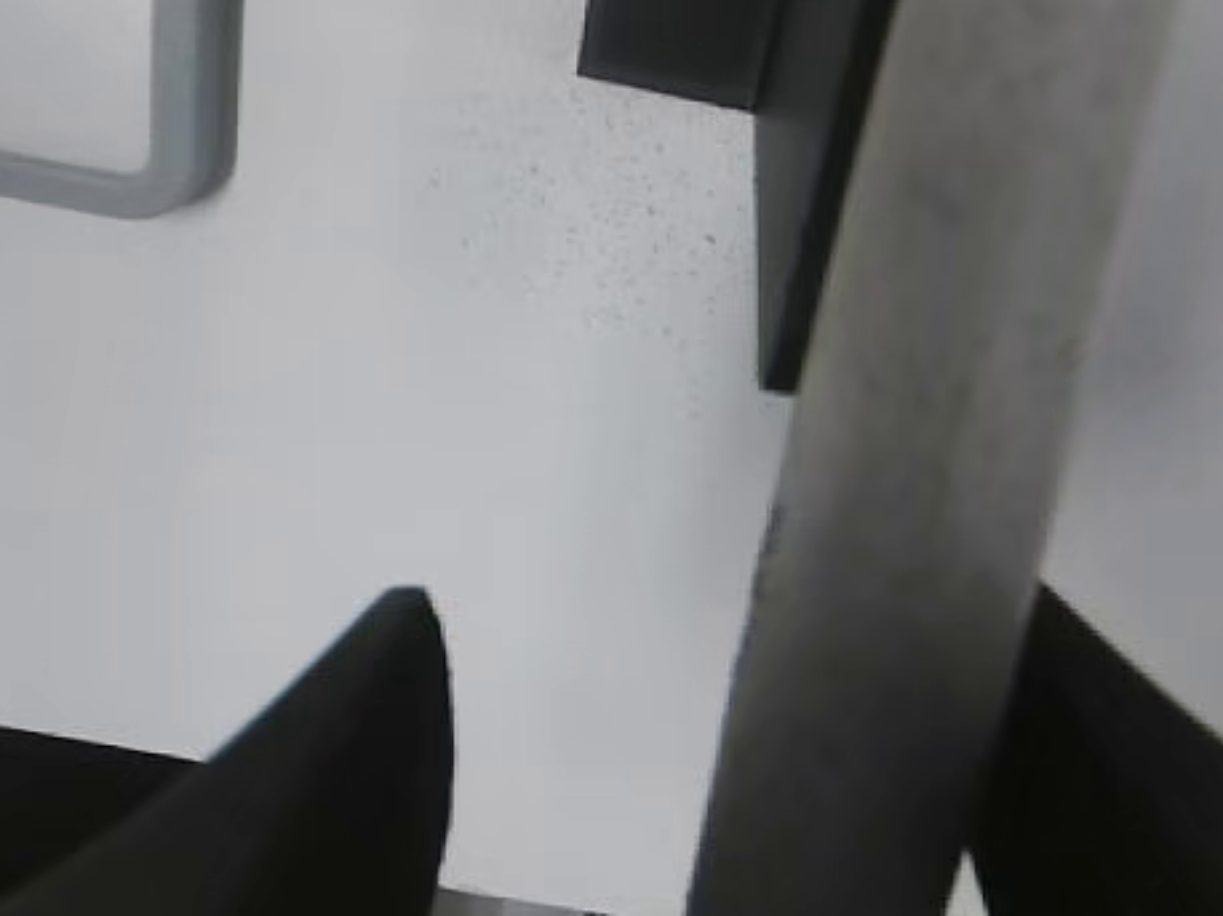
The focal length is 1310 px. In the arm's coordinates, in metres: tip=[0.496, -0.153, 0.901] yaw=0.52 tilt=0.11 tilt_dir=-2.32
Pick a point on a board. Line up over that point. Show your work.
Board: pixel (182, 94)
Where the gripper would land: (708, 693)
Offset right in the picture ≈ -0.097 m
Offset up in the picture ≈ 0.028 m
Picture right, in the arm's axes = (cos(yaw), sin(yaw)) = (cos(0.52), sin(0.52)) = (0.868, 0.497)
Picture up, in the arm's axes = (-sin(yaw), cos(yaw)) = (-0.497, 0.868)
Move = offset right * picture right + offset up * picture up = -0.097 * (0.868, 0.497) + 0.028 * (-0.497, 0.868) = (-0.098, -0.024) m
Target = tip + move = (0.496, -0.153) + (-0.098, -0.024) = (0.398, -0.177) m
Distance to move = sqrt((-0.098)^2 + (-0.024)^2) = 0.101 m
Lined up already (within 0.02 m)? 0.101 >= 0.02, so no
